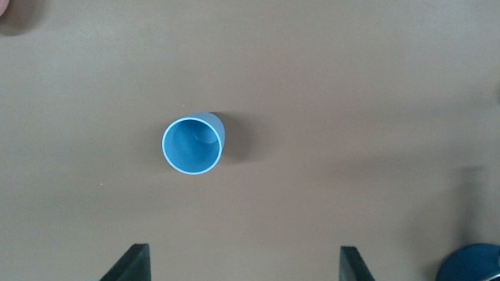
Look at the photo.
**What left-right and up-down translation of the end effector aligns it with the empty cup, leaving depth alone (millimetres)? No need to be exact. Leave out the unit. Count right and down as positive.**
-107, -6

**From this vantage point, how far off is the empty cup (millimetres)? No need to be exact. Leave out the unit.**
510

